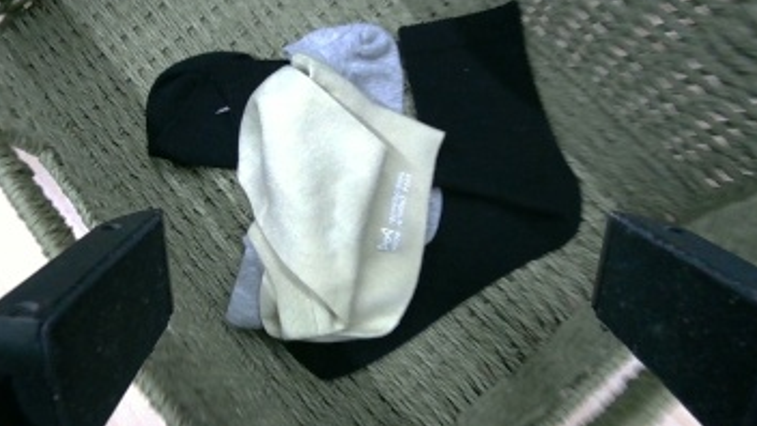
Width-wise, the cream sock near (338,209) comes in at 3.8 inches.
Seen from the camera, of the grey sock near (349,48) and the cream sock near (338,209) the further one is the grey sock.
